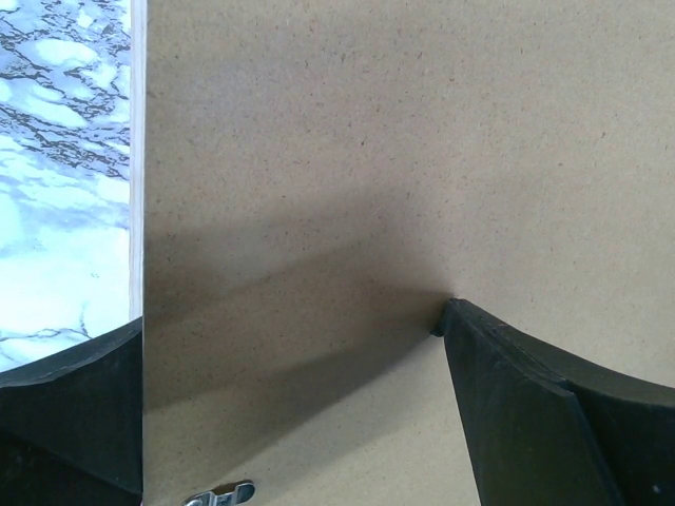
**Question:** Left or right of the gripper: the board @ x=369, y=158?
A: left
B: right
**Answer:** B: right

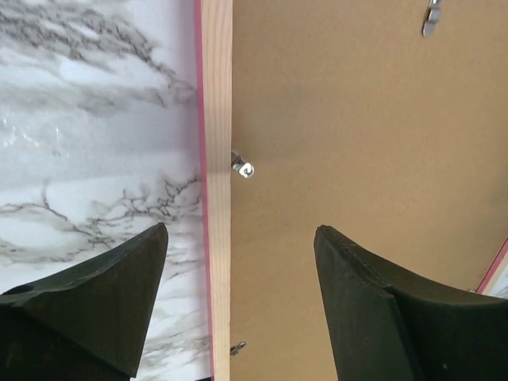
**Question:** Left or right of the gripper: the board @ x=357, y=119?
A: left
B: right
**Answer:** B: right

